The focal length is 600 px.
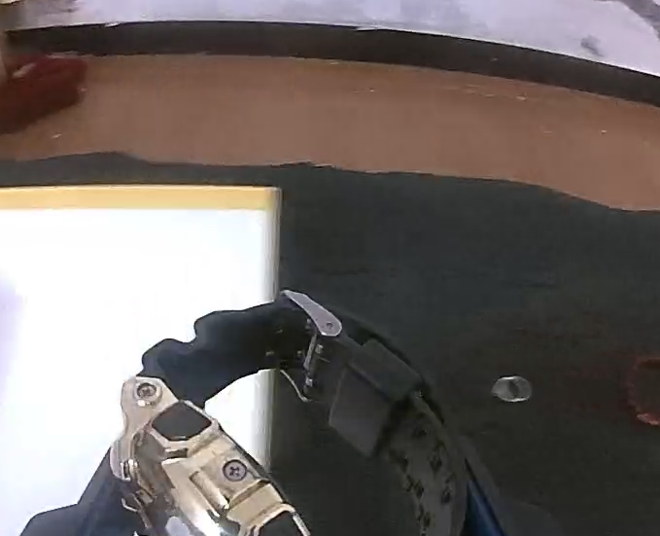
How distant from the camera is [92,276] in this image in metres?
0.374

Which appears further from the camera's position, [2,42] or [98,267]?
[2,42]

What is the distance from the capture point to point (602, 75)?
1.587 meters

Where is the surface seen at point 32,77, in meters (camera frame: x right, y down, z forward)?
(-0.740, -0.494, 1.320)

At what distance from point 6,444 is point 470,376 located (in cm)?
30.4

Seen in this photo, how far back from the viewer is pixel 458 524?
0.090 meters

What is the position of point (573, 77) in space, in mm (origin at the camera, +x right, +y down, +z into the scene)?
(723, -566, 1600)

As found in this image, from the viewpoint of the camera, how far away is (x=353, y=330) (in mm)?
115

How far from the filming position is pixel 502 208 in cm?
51.0

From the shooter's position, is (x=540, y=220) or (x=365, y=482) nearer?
(x=365, y=482)

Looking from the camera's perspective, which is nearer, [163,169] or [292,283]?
[292,283]

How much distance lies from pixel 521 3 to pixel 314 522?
1547 millimetres

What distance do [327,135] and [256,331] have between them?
127.9 centimetres

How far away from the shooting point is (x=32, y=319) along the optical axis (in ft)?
1.252

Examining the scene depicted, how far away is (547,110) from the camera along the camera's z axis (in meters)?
1.535

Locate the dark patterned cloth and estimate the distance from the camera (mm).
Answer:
[573, 353], 406 mm

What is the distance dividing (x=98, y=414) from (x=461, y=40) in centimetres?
149.9

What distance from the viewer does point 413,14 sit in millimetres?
1512
